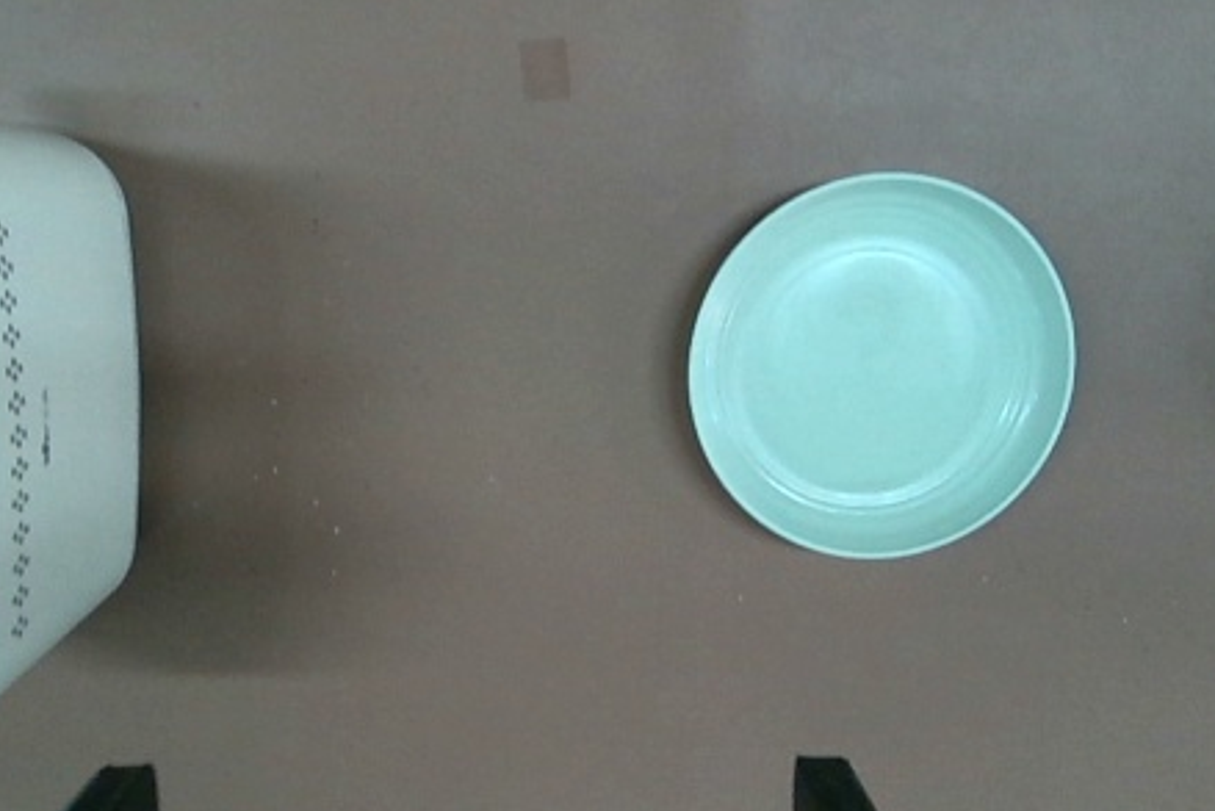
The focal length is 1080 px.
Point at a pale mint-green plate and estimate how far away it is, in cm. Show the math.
Location: (884, 347)
Endpoints: (690, 366), (1072, 366)
Size in pixels = 1072 - 690 = 382 px
True size ≈ 19.8 cm
Depth = focal length * true size / size in pixels = 1080 * 19.8 / 382 = 56.0 cm
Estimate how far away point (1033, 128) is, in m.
0.55
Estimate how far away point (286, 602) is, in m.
0.58
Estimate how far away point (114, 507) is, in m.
0.51
